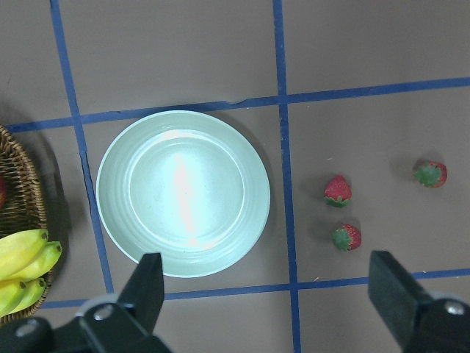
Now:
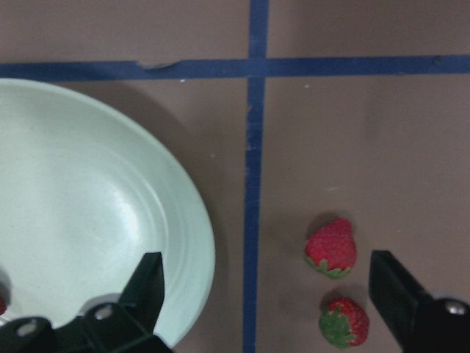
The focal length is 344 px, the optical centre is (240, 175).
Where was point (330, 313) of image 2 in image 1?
[336, 231]
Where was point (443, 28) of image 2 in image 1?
[371, 72]
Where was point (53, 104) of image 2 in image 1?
[192, 122]
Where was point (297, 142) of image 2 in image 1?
[306, 134]
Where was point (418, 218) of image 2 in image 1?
[379, 172]
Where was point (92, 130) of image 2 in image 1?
[208, 134]
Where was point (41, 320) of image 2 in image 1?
on the gripper
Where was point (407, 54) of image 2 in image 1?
[356, 86]
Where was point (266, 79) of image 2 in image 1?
[288, 104]
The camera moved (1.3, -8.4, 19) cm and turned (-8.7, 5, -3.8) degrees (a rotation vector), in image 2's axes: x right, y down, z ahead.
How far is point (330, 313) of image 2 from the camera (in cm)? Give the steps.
Match in image 1: (336, 231)
Lens distortion: small
With the camera's turn undone = (336, 231) rotated by (8.7, -5, 3.8) degrees = (301, 183)
Shift in y = 183 − 313 = -130 px
Pixels from centre = 183 − 175 = 8 px
Depth = (focal length × move down − pixels from centre × move ahead) ÷ shift = (344 × (-8.4) − 8 × 19) ÷ (-130) = (-2889.6 − 152) ÷ (-130) = -3041.6 ÷ (-130) = 23.4 cm
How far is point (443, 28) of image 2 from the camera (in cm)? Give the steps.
Match in image 1: (371, 72)
Lens distortion: small
With the camera's turn undone = (371, 72) rotated by (8.7, -5, 3.8) degrees = (352, 25)
Shift in x = 352 − 443 = -91 px
Pixels from centre = 352 − 240 = 112 px
Depth = (focal length × move right − pixels from centre × move ahead) ÷ shift = (344 × 1.3 − 112 × 19) ÷ (-91) = (447.2 − 2128) ÷ (-91) = -1680.8 ÷ (-91) = 18.5 cm
